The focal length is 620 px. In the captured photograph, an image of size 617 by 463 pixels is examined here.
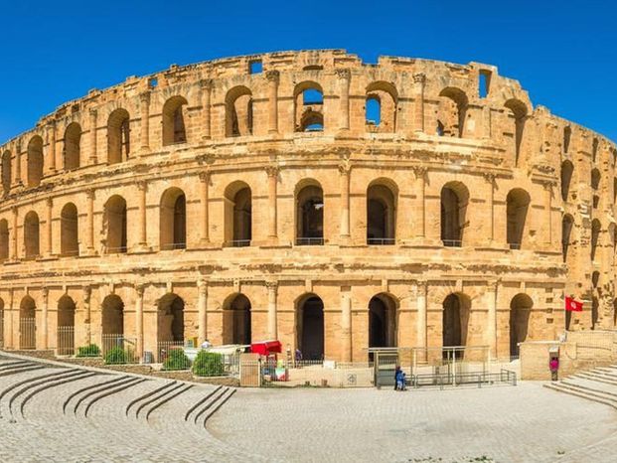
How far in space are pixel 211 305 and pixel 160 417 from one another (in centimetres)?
1207

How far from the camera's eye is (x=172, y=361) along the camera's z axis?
24.1 metres

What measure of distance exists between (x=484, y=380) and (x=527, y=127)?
48.5ft

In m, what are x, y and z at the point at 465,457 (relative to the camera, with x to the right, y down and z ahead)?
(3.45, 4.97, 13.35)

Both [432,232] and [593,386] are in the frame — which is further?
[432,232]

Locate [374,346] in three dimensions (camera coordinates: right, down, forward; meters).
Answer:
(3.51, 6.14, 32.75)

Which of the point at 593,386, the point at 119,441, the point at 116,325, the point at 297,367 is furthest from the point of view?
the point at 116,325

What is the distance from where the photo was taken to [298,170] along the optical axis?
94.9 ft

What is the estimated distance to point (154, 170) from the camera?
103ft

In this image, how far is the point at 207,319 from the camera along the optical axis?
29465mm

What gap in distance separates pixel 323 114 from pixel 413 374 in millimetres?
13846

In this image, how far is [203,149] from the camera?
3041 centimetres

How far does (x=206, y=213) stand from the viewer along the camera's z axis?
30.1m

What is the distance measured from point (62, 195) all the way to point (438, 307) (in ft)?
71.6

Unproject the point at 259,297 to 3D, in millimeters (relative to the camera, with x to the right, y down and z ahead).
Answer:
(-2231, 3049, 28601)

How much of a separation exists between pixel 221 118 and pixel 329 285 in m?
9.82

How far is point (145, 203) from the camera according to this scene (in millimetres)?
31795

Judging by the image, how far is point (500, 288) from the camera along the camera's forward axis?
29336 mm

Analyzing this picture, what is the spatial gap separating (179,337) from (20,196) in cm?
1416

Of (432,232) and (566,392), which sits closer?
(566,392)

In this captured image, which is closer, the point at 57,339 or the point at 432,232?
the point at 432,232

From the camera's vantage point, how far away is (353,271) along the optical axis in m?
28.2

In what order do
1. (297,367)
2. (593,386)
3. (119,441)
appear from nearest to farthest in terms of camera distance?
(119,441) < (593,386) < (297,367)
